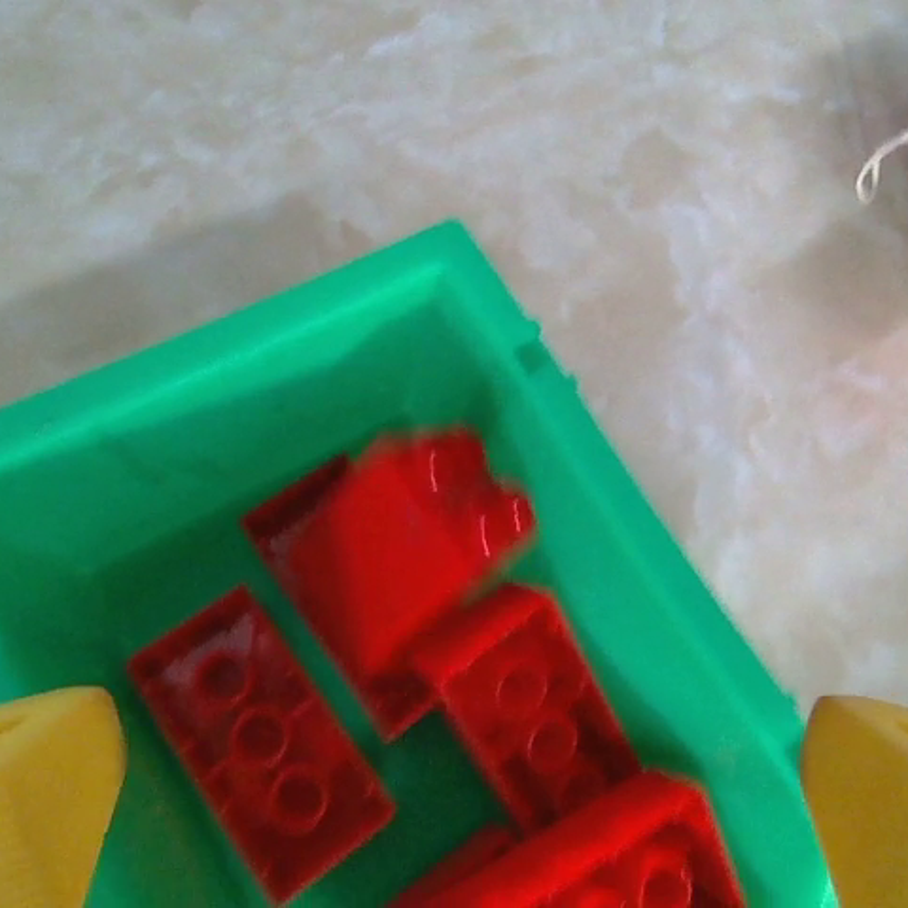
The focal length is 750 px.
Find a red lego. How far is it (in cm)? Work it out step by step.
Location: (284, 776)
Endpoints: (181, 624), (340, 862)
Size in pixels = sqrt((340 - 181)^2 + (862 - 624)^2) = 286 px
Physical size: about 6.4 cm
Depth = focal length * physical size / size in pixels = 750 * 6.4 / 286 = 16.8 cm
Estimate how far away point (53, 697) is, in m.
0.09
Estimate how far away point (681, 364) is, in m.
0.24
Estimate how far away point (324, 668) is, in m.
0.19
